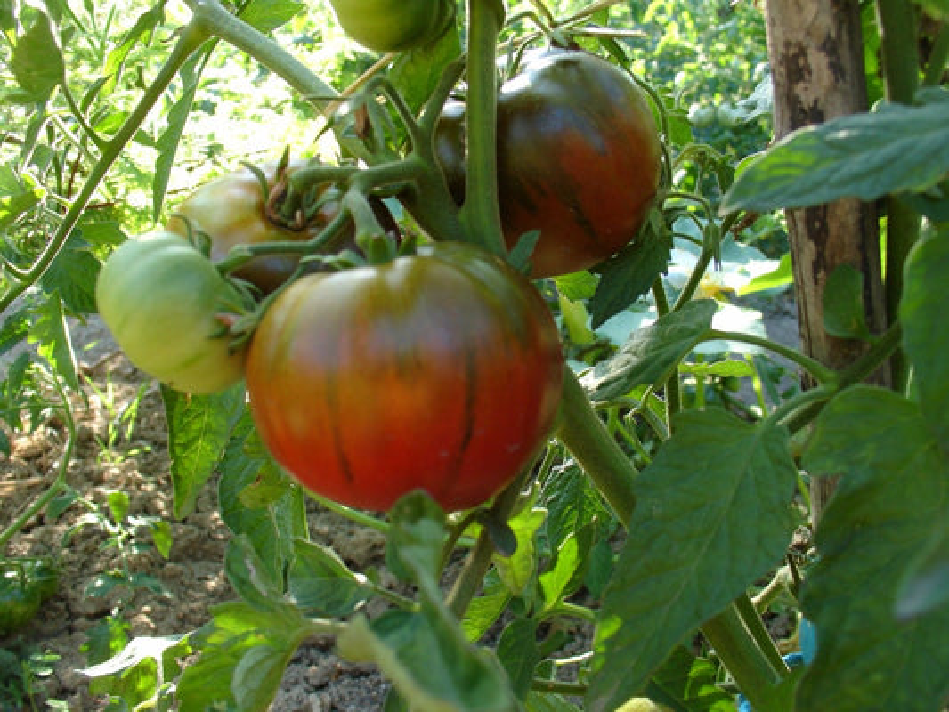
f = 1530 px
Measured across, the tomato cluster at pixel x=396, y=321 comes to 0.14m.
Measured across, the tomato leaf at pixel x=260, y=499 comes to 0.03m.
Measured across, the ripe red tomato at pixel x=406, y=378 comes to 0.08m.
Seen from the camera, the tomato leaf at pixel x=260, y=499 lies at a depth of 0.53m.
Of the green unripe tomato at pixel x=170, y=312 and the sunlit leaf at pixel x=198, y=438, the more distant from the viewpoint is the sunlit leaf.
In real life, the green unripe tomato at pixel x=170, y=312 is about 0.05m long.
